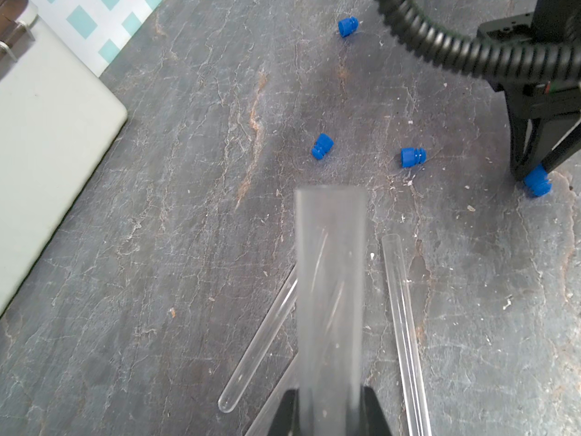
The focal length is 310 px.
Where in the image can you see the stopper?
(537,185)

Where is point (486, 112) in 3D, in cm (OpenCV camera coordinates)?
(18.2, -9.1, 26.9)

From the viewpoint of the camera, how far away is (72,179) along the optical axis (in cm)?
38.8

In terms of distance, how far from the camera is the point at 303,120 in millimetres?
339

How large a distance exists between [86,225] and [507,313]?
0.424 m

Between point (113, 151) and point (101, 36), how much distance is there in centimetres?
23.9

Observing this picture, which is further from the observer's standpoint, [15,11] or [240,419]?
[15,11]

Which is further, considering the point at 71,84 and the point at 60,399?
the point at 71,84

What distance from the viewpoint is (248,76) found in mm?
400

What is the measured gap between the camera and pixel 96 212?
0.384 metres

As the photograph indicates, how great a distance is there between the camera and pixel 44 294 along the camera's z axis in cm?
35.5

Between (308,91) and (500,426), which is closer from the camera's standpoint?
(500,426)

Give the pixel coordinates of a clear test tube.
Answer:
(330, 269)

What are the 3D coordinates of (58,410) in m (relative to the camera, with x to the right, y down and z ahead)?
(-0.199, 0.158, 0.290)

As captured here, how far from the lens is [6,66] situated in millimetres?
316

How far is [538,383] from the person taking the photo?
0.579 feet

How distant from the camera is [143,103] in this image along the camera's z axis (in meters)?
0.446

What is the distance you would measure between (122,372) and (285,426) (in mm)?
275

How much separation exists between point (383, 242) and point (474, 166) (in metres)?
0.101
